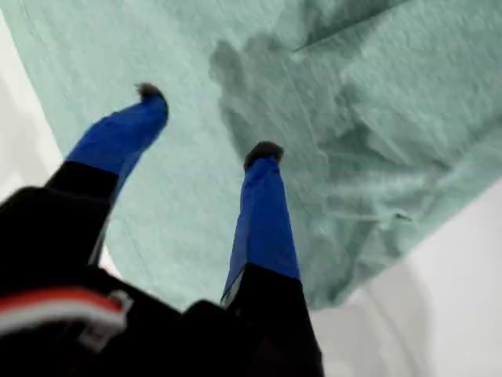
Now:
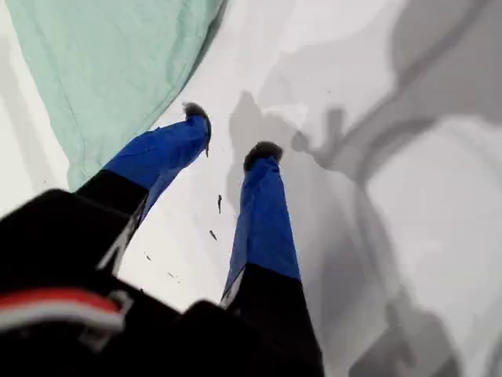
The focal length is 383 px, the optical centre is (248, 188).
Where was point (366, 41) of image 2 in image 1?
[454, 319]
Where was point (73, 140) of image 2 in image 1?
[165, 269]
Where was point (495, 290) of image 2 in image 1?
out of view
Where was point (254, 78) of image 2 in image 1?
[359, 301]
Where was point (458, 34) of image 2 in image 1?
out of view
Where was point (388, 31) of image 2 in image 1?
[471, 321]
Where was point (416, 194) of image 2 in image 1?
out of view
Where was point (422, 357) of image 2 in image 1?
out of view
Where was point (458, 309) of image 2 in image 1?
out of view
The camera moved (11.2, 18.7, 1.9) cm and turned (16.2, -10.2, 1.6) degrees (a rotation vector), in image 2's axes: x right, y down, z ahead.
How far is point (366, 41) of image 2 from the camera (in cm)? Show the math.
In image 1: (454, 319)
Lens distortion: small
Corrected for the turn = (454, 319) rotated by (-16.2, 10.2, -1.6) degrees = (607, 479)
Parallax in y = 479 - 41 = 438 px
Pixels from centre = 479 - 188 = 291 px
Depth = (focal length · move down - pixels from centre · move ahead) / parallax = (383 · 18.7 - 291 · 1.9) / 438 = (7162.1 - 552.9) / 438 = 6609.2 / 438 = 15.1 cm
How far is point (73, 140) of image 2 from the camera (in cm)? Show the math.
In image 1: (165, 269)
Lens distortion: small
Corrected for the turn = (165, 269) rotated by (-16.2, 10.2, -1.6) degrees = (234, 391)
Parallax in y = 391 - 140 = 251 px
Pixels from centre = 391 - 188 = 203 px
Depth = (focal length · move down - pixels from centre · move ahead) / parallax = (383 · 18.7 - 203 · 1.9) / 251 = (7162.1 - 385.7) / 251 = 6776.4 / 251 = 27.0 cm
